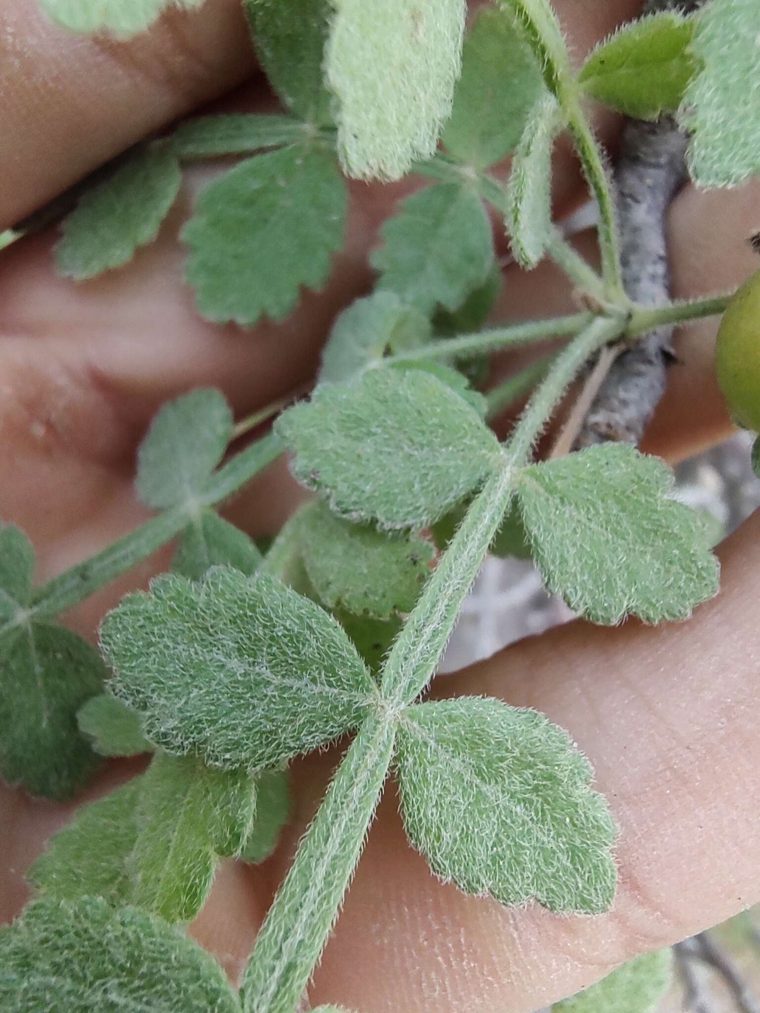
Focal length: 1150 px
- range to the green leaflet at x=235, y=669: 7.9 centimeters.
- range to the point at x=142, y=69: 10.3 centimeters.
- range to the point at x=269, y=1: 9.3 centimeters.
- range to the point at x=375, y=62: 6.5 centimeters.
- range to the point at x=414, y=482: 8.8 centimeters.
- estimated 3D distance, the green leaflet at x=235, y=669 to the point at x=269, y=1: 5.4 centimeters.
